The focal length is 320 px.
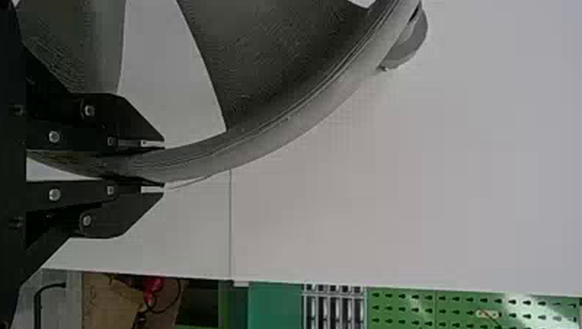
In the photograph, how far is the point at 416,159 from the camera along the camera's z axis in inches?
15.25

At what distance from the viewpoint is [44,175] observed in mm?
458

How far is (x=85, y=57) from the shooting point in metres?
0.154

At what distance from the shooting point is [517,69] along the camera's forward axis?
0.373 meters

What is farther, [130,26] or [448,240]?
[130,26]

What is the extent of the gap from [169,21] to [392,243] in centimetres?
42.5

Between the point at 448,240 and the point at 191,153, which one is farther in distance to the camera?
the point at 448,240

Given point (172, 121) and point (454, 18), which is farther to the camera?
point (172, 121)

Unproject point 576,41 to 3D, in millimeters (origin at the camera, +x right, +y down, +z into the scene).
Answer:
(332, -143, 364)

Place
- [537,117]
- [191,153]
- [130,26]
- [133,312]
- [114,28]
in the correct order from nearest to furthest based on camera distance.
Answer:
[191,153]
[114,28]
[537,117]
[130,26]
[133,312]

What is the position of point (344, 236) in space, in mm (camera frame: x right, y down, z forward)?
(67, 91, 397)

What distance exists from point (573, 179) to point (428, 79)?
20.2 cm

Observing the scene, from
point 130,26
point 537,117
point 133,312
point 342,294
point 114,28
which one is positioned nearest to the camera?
point 114,28

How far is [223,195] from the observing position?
0.422 metres

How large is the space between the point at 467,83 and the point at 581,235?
8.56 inches

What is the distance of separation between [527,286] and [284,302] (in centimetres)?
49.4

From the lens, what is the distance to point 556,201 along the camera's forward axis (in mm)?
364

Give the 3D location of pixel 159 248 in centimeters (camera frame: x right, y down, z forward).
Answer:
(-18.2, 11.6, 43.2)

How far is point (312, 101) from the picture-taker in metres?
0.119

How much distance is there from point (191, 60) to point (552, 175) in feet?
1.561

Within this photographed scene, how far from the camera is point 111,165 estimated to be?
5.19 inches

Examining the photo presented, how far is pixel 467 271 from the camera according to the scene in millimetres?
376

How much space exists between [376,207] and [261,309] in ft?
0.818
